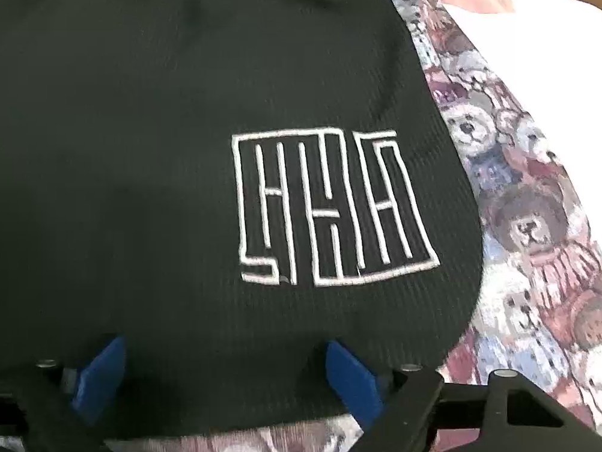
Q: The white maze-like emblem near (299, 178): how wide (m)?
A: 0.085m
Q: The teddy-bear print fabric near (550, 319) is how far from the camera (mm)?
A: 163mm
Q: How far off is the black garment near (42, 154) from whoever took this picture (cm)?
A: 21.8cm
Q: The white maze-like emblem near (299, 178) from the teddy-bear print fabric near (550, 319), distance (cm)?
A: 13.8cm
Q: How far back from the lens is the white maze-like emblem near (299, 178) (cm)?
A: 21.0cm
